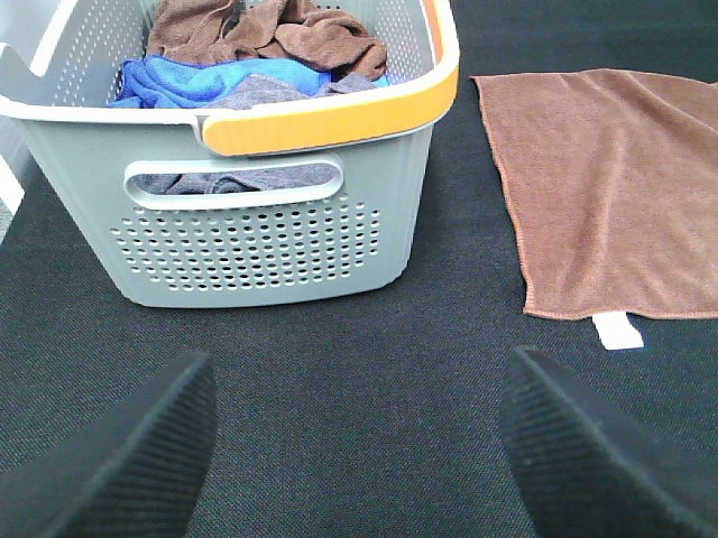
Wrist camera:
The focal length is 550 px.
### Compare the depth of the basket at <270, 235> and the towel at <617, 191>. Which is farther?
The towel

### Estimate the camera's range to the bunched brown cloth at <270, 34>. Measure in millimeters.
560 mm

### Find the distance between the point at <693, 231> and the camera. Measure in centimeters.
45.9 cm

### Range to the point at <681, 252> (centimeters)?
44.5 cm

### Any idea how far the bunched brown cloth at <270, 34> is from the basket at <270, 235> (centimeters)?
30.0 cm

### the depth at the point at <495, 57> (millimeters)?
632 mm

